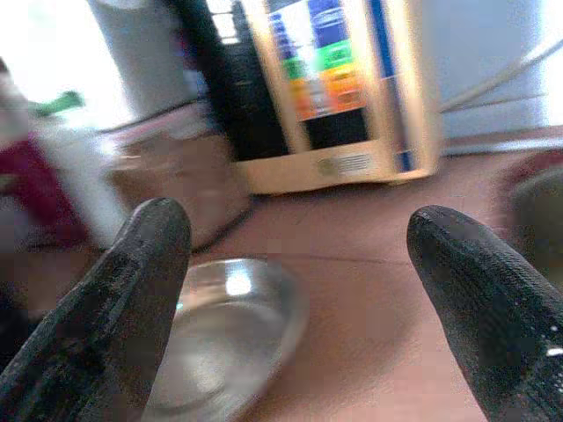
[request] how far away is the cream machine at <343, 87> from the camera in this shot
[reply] 31.8 cm
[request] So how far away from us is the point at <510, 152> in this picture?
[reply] 36.5 cm
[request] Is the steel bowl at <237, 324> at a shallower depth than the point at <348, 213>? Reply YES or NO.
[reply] YES
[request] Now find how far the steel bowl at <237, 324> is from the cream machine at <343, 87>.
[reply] 22.2 cm
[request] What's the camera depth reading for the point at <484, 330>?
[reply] 6.9 cm
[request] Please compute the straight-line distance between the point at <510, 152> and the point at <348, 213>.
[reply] 18.3 cm
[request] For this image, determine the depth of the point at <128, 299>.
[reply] 6.3 cm
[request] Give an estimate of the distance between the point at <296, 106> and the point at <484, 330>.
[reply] 30.6 cm
